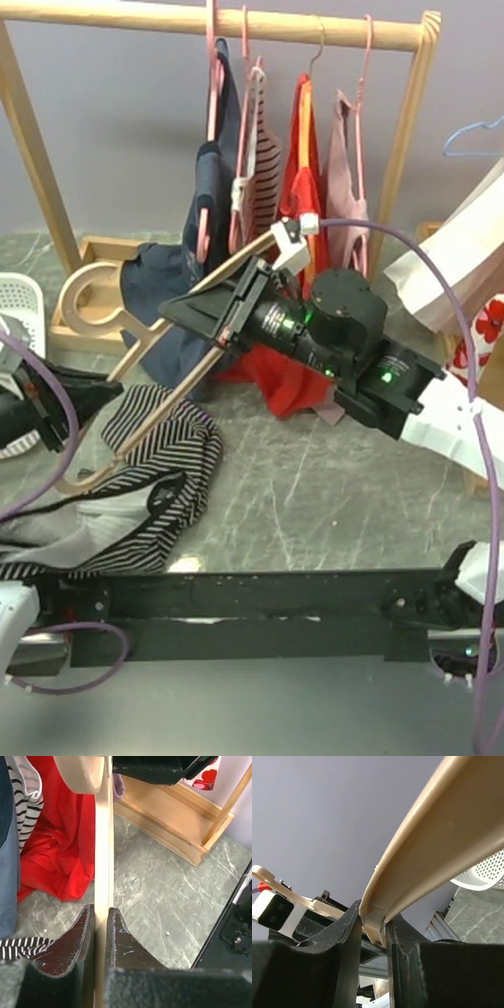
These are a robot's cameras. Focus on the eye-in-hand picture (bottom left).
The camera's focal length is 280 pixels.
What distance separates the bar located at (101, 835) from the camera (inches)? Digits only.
5.9
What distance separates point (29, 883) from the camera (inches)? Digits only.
20.8
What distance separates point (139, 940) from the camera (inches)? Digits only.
22.0
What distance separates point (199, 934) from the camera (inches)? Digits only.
24.0
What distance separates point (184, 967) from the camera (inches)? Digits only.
21.7
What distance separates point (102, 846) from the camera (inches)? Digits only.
5.9
